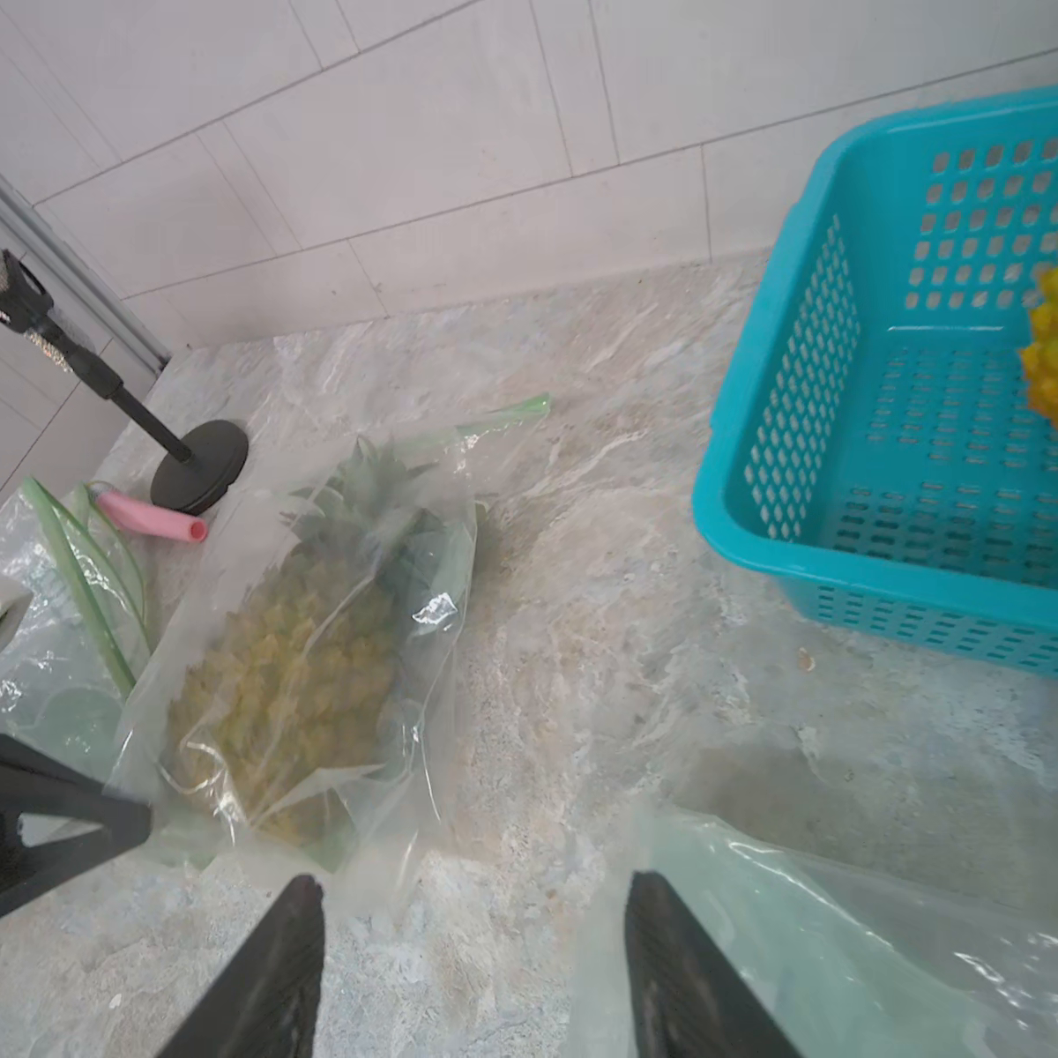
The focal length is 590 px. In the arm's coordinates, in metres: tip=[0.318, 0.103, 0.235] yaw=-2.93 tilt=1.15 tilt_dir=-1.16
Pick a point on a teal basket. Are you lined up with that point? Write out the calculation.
Teal basket: pixel (890, 482)
Where the gripper would land if it went straight down: (676, 989)
Offset right in the picture ≈ 0.157 m
Offset up in the picture ≈ 0.215 m
Picture right, in the arm's axes = (cos(yaw), sin(yaw)) = (cos(-2.93), sin(-2.93)) = (-0.978, -0.210)
Picture up, in the arm's axes = (-sin(yaw), cos(yaw)) = (0.210, -0.978)
Move = offset right * picture right + offset up * picture up = 0.157 * (-0.978, -0.210) + 0.215 * (0.210, -0.978) = (-0.108, -0.243) m
Goal = tip + move = (0.318, 0.103) + (-0.108, -0.243) = (0.210, -0.140) m
Length of the move = sqrt((-0.108)^2 + (-0.243)^2) = 0.266 m
Lined up (within 0.02 m)? 0.266 >= 0.02, so no
